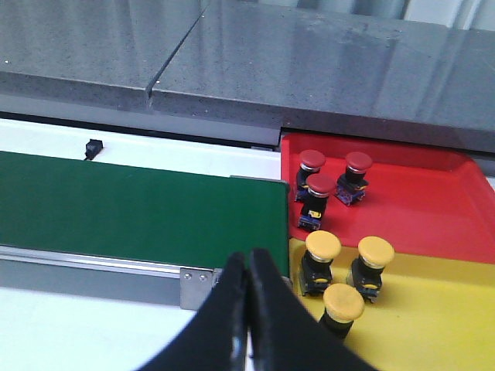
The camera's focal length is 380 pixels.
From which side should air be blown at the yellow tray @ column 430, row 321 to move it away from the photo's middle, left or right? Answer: Left.
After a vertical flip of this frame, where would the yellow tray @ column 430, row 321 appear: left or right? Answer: Right.
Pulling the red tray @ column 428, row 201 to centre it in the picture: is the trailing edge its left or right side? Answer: Right.
